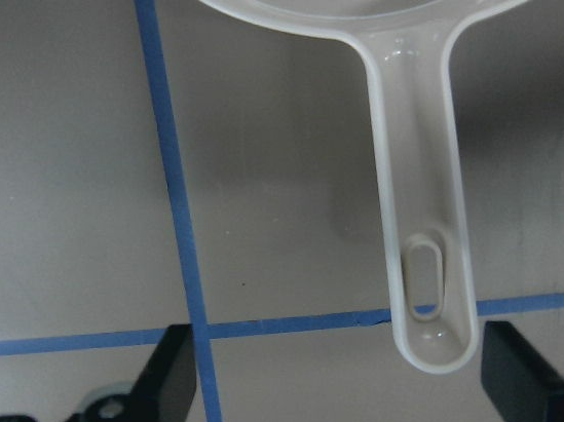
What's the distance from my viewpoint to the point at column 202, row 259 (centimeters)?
Roughly 27.3 cm.
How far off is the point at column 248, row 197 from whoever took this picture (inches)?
Roughly 10.3 in.
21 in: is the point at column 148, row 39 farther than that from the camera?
No.
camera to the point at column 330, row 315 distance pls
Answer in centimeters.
Roughly 28.0 cm.
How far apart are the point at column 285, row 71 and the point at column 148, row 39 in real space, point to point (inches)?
Roughly 2.7 in.
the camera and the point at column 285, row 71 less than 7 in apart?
No.
